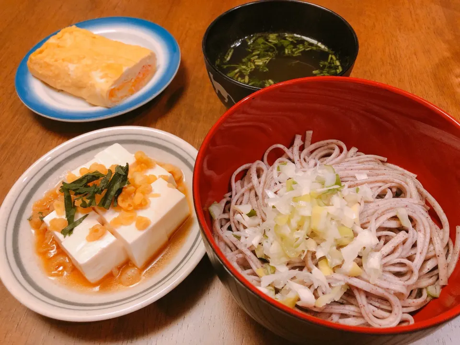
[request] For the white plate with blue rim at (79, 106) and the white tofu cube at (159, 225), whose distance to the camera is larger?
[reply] white plate with blue rim
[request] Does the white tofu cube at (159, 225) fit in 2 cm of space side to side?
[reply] No.
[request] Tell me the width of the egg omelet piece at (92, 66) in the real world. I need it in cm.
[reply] 6.1
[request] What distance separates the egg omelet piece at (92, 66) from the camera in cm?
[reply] 39.7
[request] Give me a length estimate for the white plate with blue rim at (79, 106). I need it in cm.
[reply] 14.9
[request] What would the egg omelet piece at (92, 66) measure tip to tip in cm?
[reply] 11.4
